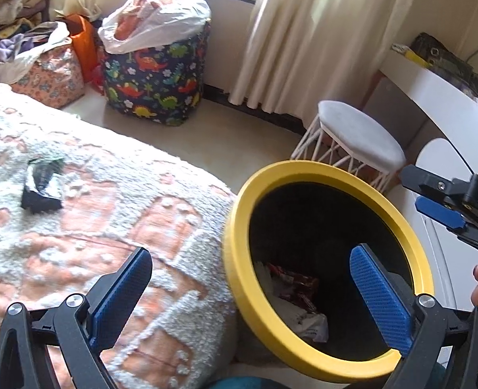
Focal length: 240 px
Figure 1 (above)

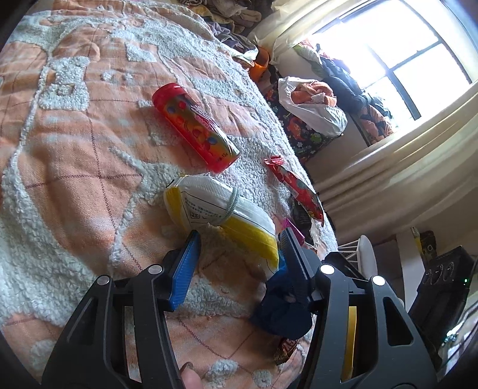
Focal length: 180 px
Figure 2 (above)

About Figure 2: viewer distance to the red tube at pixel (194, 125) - 5 inches
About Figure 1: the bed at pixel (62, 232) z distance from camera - 7 inches
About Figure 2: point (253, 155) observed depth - 9 inches
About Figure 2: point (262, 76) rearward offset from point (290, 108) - 16 inches
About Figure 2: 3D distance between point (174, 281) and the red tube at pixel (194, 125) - 5 inches
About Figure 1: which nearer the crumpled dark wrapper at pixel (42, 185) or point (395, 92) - The crumpled dark wrapper at pixel (42, 185)
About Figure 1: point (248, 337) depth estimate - 9 inches
